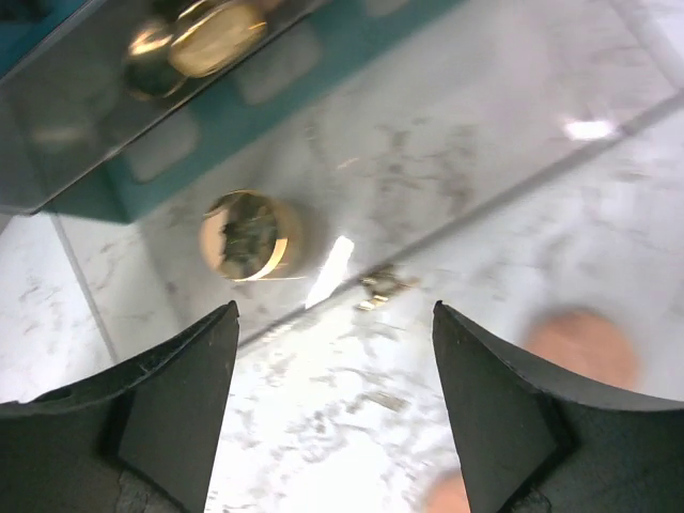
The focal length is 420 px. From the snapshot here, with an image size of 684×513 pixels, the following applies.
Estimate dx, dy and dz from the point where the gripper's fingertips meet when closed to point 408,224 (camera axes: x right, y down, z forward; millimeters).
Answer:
(47, -42, 127)

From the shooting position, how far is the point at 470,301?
0.263m

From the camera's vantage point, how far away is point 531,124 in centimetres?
25.9

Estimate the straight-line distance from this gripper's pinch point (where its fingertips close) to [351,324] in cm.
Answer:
13.7

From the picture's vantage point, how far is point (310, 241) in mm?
294

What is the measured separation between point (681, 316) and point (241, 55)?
273mm

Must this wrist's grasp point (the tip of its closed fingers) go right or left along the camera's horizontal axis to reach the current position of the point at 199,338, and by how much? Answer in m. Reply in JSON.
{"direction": "left", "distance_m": 0.036}

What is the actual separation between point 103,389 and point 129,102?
180 mm

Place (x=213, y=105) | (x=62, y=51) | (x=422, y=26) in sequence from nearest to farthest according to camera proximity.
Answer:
(x=62, y=51)
(x=422, y=26)
(x=213, y=105)

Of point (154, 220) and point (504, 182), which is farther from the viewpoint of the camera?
point (154, 220)

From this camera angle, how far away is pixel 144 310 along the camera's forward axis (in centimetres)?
32.9

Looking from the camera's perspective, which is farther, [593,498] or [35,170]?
[35,170]

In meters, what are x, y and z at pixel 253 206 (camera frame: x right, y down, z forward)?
(-0.051, -0.030, 0.249)

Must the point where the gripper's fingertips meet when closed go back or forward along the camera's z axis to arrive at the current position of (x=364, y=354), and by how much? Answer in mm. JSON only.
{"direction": "forward", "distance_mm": 130}

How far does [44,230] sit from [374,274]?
0.970 ft

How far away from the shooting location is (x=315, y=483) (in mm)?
284

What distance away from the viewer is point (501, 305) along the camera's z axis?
0.258m

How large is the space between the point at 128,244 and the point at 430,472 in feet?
0.923

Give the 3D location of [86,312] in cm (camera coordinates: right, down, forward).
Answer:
(-21.2, 4.6, 34.5)

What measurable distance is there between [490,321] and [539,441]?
0.197 m

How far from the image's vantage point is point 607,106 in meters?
0.248

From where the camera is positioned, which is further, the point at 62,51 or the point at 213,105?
the point at 213,105

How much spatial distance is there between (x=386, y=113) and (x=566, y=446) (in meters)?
0.255

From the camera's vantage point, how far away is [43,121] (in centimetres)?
19.4

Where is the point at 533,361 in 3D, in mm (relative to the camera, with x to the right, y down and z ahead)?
(44, 24, 94)

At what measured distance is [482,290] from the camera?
0.262 meters

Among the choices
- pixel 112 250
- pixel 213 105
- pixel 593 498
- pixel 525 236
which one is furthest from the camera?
pixel 112 250
